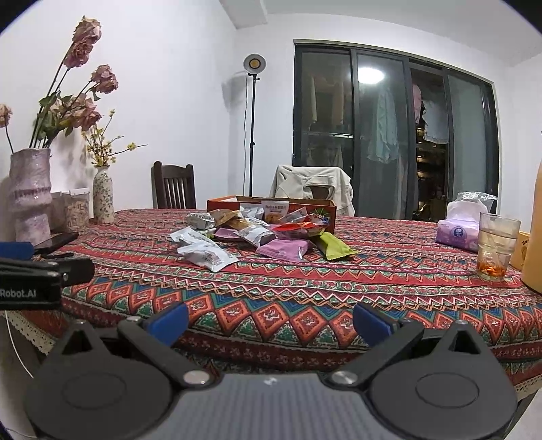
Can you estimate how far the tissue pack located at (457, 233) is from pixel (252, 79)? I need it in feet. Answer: Looks like 6.6 feet.
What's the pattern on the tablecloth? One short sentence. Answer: It has bands of diamonds and other ornate geometric shapes.
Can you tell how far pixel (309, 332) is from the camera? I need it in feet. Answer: It's about 0.7 feet away.
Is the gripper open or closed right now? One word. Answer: Open
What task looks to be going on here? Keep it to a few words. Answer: Probably picking up or sorting small packets
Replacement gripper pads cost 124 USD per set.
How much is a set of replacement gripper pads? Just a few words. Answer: 124 USD per set
